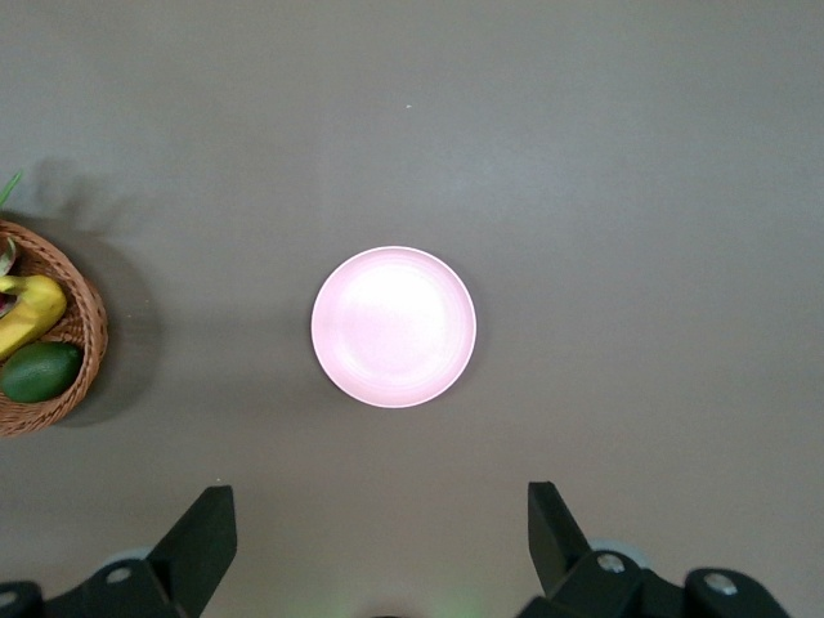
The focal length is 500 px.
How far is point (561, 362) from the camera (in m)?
0.64
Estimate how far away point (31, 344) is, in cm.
59.3
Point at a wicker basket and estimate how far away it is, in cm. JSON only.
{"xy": [81, 327], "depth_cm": 59.7}
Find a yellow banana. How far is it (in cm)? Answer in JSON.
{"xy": [39, 309], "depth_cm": 54.0}
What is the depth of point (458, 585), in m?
0.68
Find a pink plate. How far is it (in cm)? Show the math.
Pixel: (393, 316)
Edge pixels: (336, 269), (451, 384)
Span in pixels = sqrt((451 - 336)**2 + (384 - 269)**2) = 163 px
Actual span ~ 19.7 cm
Distance from the camera = focal length * actual span / span in pixels = 500 * 19.7 / 163 = 60.4 cm
